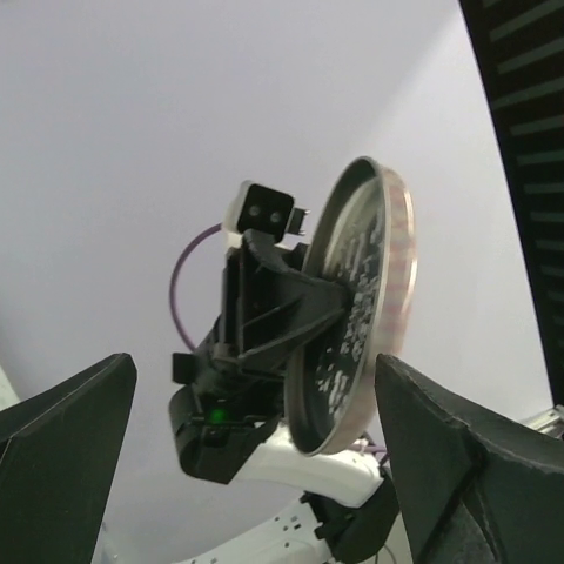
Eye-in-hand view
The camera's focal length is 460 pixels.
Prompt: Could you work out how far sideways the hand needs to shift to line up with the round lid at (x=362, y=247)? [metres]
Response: 0.051 m right, more or less.

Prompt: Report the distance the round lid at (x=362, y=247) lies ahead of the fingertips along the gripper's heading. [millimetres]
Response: That'd be 86 mm.

